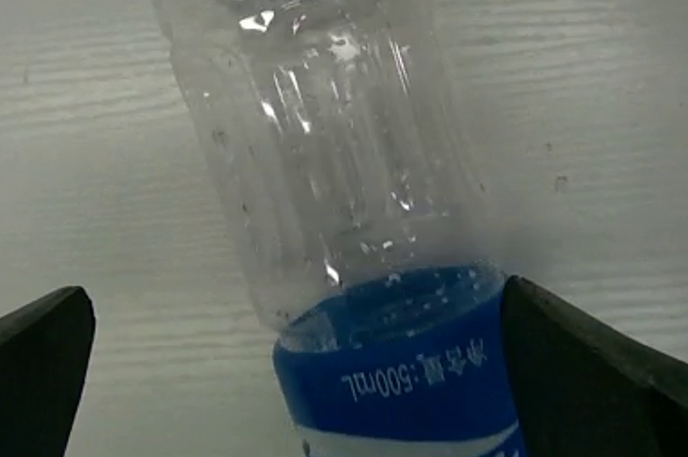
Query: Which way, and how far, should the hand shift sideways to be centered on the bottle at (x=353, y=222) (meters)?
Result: 0.015 meters right
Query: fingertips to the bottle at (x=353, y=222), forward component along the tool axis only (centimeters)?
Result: approximately 5.1 centimeters
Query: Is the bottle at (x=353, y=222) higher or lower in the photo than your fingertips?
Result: higher
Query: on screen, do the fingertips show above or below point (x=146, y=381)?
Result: above
